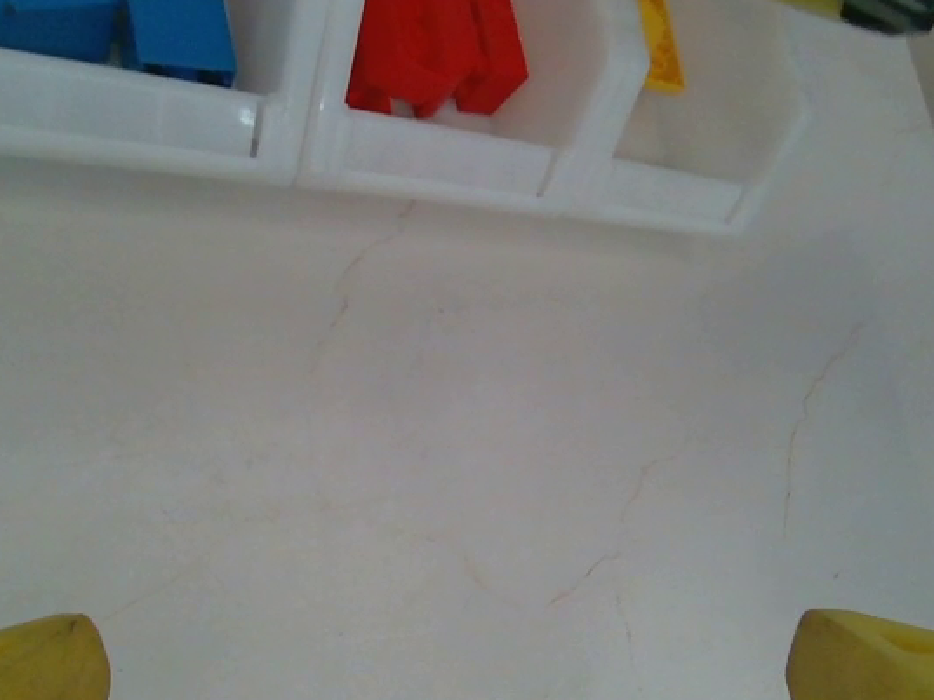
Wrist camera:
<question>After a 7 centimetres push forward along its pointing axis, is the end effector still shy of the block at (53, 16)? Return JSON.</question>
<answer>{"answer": true}</answer>
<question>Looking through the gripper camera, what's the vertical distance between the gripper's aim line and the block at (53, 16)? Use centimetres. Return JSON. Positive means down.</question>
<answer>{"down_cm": -8.7}</answer>
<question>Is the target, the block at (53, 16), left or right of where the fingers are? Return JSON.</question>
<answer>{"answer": "left"}</answer>
